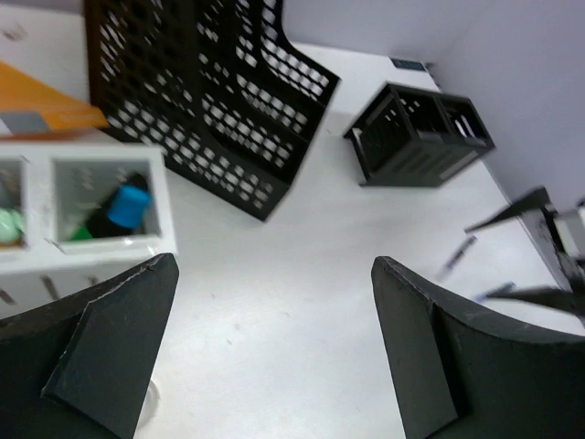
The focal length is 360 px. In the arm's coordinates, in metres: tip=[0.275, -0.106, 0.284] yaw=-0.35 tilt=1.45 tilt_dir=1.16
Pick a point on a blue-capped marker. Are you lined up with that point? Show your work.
Blue-capped marker: pixel (123, 207)
Going straight down, the gripper lands at: (163, 366)
Gap right in the picture ≈ -0.069 m
Gap up in the picture ≈ 0.095 m
Picture right, in the arm's axes = (cos(yaw), sin(yaw)) = (cos(-0.35), sin(-0.35)) = (0.939, -0.343)
Picture up, in the arm's axes = (-sin(yaw), cos(yaw)) = (0.343, 0.939)
Move = gap right × picture right + gap up × picture up = -0.069 × (0.939, -0.343) + 0.095 × (0.343, 0.939) = (-0.032, 0.113) m
Goal = tip + move = (0.275, -0.106) + (-0.032, 0.113) = (0.243, 0.007) m
Length of the move = √((-0.032)² + 0.113²) = 0.117 m
Lined up (within 0.02 m)? 0.117 ≥ 0.02, so no
